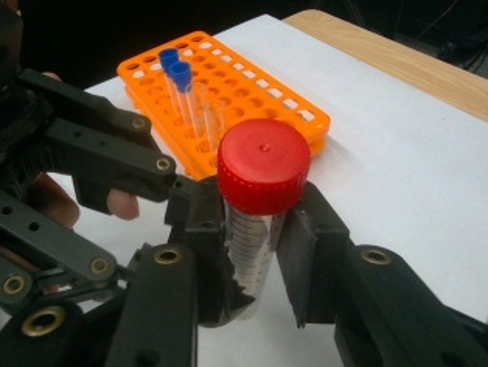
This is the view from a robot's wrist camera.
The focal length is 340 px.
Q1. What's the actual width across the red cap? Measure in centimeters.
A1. 2.1 cm

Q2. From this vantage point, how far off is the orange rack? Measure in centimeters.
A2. 32.9 cm

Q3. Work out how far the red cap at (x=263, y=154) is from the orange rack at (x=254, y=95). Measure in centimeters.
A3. 26.5 cm

